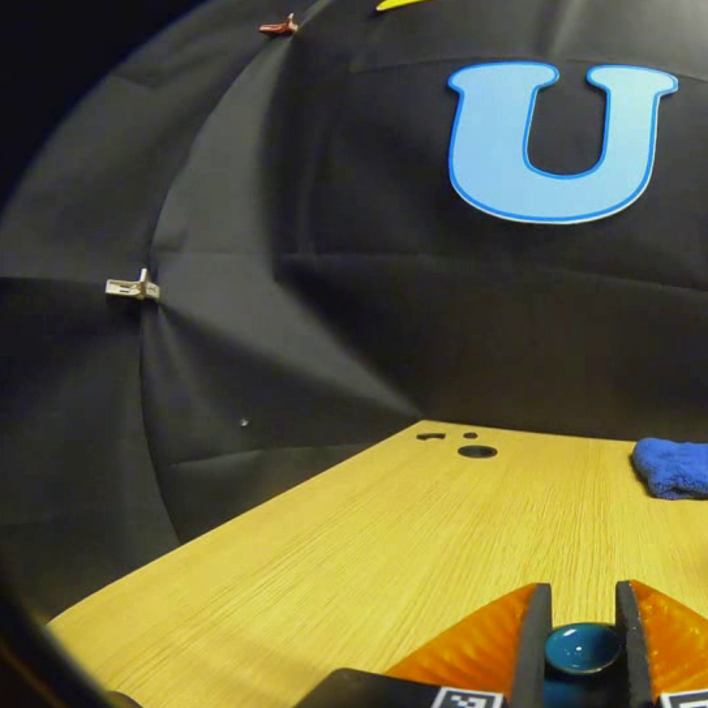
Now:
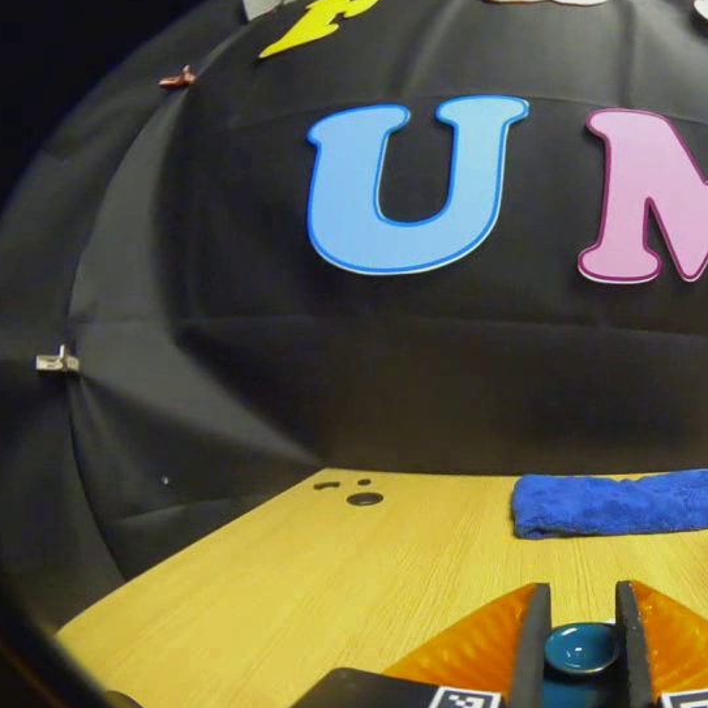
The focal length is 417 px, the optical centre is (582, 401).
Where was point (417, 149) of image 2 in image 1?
[568, 108]
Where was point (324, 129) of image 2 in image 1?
[466, 78]
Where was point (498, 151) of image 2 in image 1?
[650, 120]
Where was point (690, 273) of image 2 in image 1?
out of view
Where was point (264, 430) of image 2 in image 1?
[363, 376]
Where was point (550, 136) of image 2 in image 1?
[695, 113]
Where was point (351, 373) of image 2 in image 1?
[477, 321]
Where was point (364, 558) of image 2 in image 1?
[498, 508]
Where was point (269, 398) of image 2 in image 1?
[377, 341]
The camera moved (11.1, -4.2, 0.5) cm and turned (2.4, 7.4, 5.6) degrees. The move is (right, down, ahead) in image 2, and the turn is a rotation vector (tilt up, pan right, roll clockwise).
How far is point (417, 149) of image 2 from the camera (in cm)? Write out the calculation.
Match in image 1: (568, 108)
Lens distortion: too large to triangulate
Depth ≈ 47.5 cm
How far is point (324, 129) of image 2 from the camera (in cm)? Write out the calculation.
Match in image 1: (466, 78)
Lens distortion: too large to triangulate
Depth ≈ 42.7 cm
